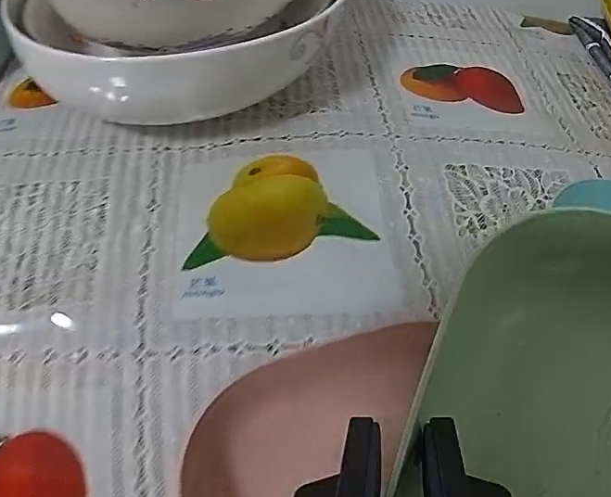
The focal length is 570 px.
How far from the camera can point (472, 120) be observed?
326 mm

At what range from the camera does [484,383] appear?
5.29 inches

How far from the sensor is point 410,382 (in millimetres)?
204

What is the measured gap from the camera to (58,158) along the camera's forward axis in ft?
0.924

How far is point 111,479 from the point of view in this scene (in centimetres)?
18.8

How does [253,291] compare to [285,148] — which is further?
[285,148]

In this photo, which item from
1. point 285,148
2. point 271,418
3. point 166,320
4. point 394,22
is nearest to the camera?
point 271,418

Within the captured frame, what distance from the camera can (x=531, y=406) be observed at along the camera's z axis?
0.135 m

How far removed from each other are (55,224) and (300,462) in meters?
0.160

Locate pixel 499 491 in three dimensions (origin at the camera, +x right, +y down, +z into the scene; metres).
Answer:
(0.033, 0.042, 0.088)

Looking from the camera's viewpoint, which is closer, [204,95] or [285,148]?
[204,95]

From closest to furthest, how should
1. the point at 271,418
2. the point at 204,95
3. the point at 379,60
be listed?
the point at 271,418
the point at 204,95
the point at 379,60

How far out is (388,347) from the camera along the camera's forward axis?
204 mm

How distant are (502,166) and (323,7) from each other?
132mm

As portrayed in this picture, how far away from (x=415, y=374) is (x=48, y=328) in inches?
5.96

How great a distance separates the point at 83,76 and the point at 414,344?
0.182m

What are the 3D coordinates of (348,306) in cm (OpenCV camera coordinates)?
(1.8, 2.4, 23.5)

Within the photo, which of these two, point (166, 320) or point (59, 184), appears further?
point (59, 184)

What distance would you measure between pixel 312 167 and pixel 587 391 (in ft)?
0.591

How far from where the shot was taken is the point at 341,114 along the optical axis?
1.031 ft

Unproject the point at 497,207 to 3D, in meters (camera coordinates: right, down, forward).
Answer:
(0.099, -0.022, 0.283)

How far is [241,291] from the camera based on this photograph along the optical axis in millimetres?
237

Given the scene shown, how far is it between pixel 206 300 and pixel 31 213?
0.346 ft
